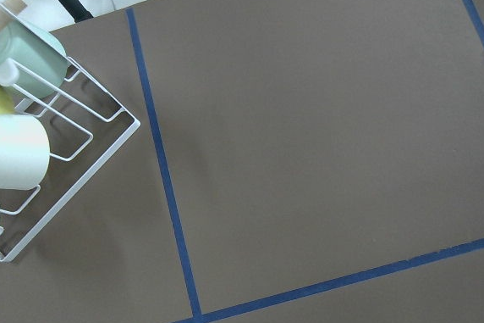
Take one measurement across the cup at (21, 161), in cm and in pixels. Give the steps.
Real span ≈ 7.0 cm
Opposite edges: (21, 115), (21, 189)
Span in pixels = 189 - 115 = 74 px
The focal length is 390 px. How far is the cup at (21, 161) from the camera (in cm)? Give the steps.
Depth = focal length · real span / span in pixels = 390 · 7.0 / 74 = 36.9 cm
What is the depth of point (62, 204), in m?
0.466
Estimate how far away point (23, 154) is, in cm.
36.2
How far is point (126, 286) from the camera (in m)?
0.444
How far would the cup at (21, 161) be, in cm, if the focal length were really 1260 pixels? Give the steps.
Depth = focal length · real span / span in pixels = 1260 · 7.0 / 74 = 119.2 cm
